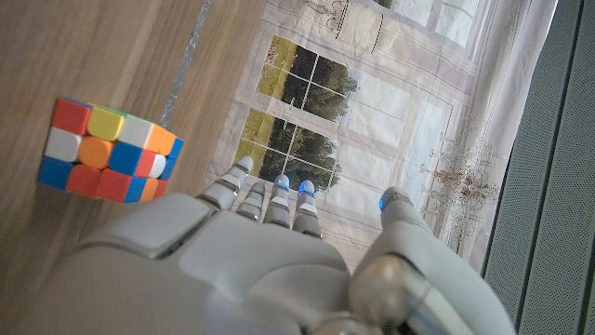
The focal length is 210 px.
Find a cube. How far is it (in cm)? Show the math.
Location: (106, 152)
Edges: (90, 165), (98, 139)
Span in the image = √((98 - 90)² + (165 - 139)²) = 27 px
True span ≈ 1.7 cm
Depth = focal length × true span / span in the image = 210 × 1.7 / 27 = 13.2 cm
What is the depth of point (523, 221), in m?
1.155
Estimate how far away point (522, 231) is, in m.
1.147
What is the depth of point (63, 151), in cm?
13.5
